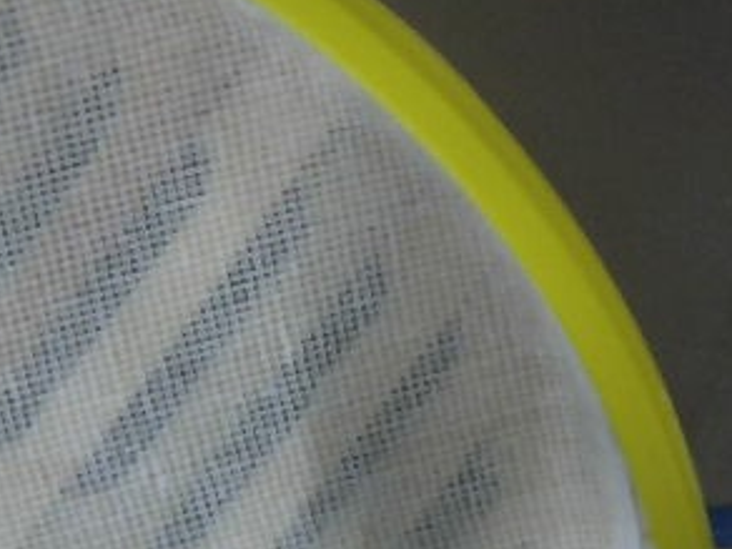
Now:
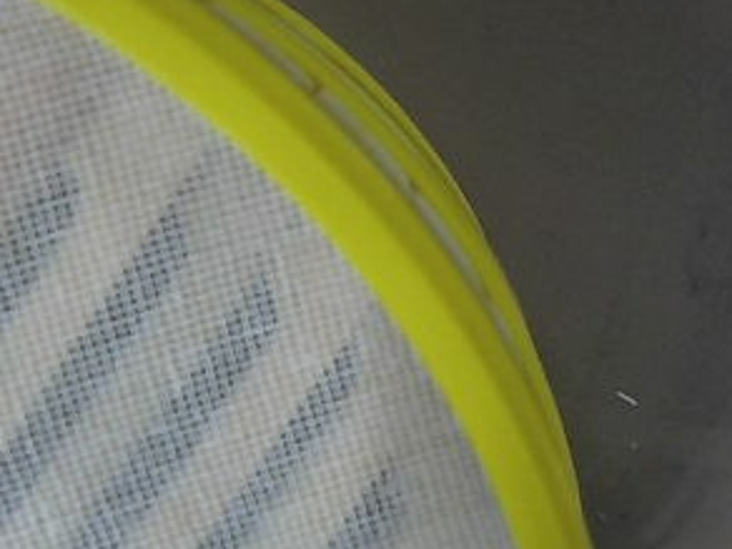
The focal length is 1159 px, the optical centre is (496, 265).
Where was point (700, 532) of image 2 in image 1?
out of view
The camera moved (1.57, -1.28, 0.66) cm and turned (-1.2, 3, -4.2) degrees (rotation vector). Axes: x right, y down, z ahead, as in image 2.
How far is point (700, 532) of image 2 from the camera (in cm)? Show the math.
Same point in image 1: out of view, so can't triangulate
Depth by eye ≈ 25.6 cm
